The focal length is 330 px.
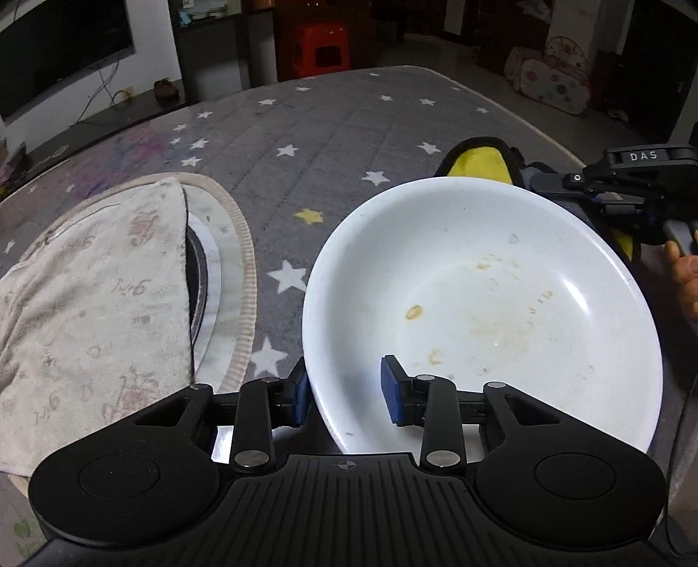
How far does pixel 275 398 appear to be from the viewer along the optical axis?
0.10 metres

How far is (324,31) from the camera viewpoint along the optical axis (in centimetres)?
154.5

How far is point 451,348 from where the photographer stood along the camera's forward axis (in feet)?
0.58

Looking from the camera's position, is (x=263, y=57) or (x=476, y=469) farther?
(x=263, y=57)

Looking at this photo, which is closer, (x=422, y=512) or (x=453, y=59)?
(x=422, y=512)

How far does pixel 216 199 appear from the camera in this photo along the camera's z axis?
269 mm

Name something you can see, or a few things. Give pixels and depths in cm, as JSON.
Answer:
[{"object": "white bowl", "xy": [480, 305], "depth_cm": 19.1}, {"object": "grey starred mat", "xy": [327, 131], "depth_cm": 34.0}, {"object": "beige towel", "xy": [87, 305], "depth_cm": 20.0}, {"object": "cloth", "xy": [478, 164], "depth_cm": 22.9}]

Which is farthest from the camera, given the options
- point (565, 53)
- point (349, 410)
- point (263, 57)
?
point (565, 53)

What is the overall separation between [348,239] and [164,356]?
0.447ft

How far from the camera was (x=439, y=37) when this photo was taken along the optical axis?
144.63 inches

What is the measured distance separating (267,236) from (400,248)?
0.10 metres

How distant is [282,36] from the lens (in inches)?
64.99

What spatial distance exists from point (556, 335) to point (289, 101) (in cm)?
42.7

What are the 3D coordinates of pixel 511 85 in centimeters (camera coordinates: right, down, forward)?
(163.8, -201.7, 250.2)

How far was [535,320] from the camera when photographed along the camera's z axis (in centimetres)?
18.3

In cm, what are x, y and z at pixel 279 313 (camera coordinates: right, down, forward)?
(-4.2, 1.6, 20.0)

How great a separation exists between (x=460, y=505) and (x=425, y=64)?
3485 millimetres

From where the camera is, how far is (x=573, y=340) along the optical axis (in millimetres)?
169
